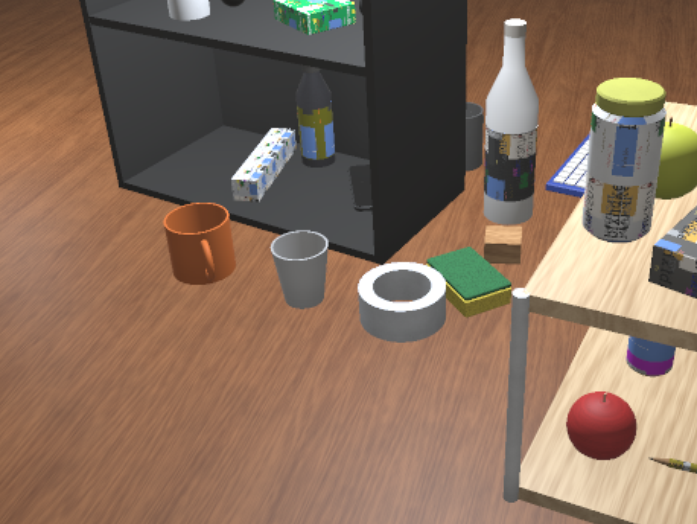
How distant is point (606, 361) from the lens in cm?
107.1

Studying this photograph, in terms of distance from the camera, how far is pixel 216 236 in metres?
1.268

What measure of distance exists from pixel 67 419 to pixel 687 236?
27.90 inches

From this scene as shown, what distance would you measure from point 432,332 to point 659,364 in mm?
282

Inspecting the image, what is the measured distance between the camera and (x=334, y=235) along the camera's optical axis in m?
1.365

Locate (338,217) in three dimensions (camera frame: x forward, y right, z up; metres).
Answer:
(1.411, -0.015, 0.069)

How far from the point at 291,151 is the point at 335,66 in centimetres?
42.4

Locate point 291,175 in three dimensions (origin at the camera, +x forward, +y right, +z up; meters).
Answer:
(1.538, -0.095, 0.143)

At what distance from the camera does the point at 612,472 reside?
3.026 feet

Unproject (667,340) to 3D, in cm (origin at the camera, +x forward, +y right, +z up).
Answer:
(74.8, 26.3, -6.5)

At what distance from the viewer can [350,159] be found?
1580 millimetres

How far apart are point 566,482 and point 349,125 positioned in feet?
2.683

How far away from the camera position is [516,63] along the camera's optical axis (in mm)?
1275

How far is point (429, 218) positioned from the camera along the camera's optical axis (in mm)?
1405

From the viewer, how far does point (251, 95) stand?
1.653 metres

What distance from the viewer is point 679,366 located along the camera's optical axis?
105.6cm
